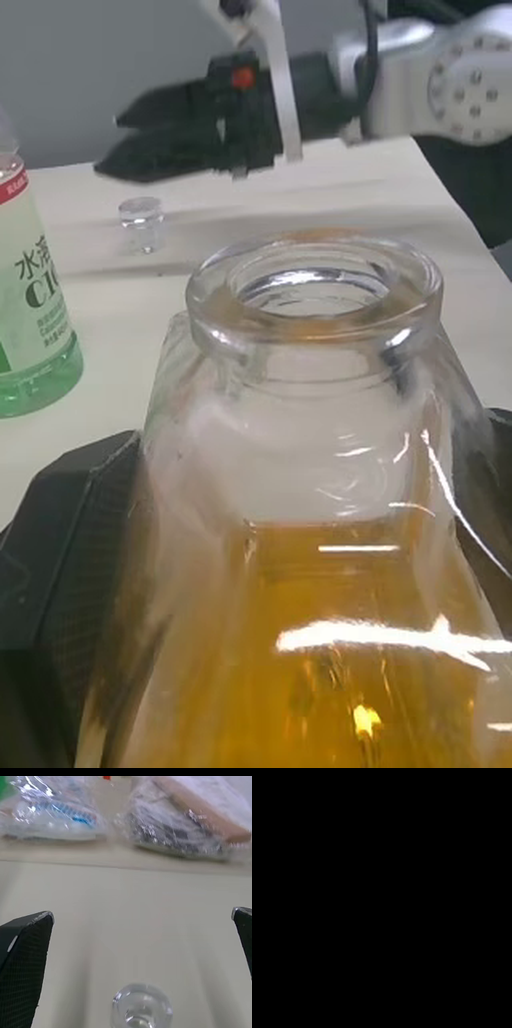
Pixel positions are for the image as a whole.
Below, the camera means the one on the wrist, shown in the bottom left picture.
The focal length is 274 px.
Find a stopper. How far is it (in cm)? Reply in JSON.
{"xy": [141, 1017], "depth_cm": 14.7}
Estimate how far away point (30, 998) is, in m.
0.076
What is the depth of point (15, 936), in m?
0.071
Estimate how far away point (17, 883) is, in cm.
24.2
